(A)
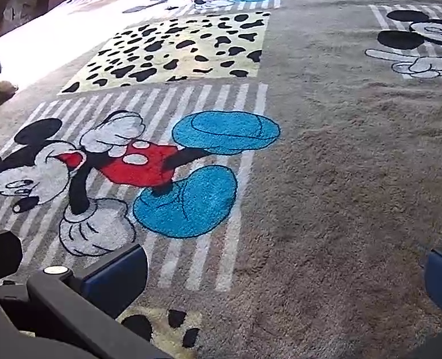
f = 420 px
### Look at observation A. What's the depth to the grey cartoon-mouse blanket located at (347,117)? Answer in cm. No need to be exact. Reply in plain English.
Depth: 41 cm.

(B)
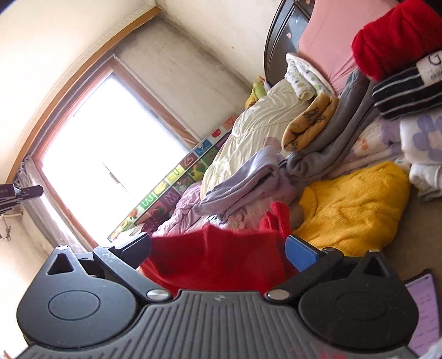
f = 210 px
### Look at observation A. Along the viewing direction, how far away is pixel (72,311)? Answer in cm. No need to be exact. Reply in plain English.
8 cm from the camera.

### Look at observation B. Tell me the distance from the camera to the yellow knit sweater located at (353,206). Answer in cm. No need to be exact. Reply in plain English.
It's 16 cm away.

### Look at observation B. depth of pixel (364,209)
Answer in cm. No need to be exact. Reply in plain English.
Maybe 15 cm.

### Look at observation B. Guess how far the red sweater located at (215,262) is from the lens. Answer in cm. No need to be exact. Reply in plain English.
Approximately 14 cm.

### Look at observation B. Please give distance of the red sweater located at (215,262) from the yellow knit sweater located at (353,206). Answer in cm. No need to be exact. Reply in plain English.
13 cm

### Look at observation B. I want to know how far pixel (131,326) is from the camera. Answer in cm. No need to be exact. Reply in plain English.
About 4 cm from the camera.

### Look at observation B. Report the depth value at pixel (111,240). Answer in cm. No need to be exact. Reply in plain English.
Roughly 173 cm.

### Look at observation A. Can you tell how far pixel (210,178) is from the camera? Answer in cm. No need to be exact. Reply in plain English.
Looks like 37 cm.

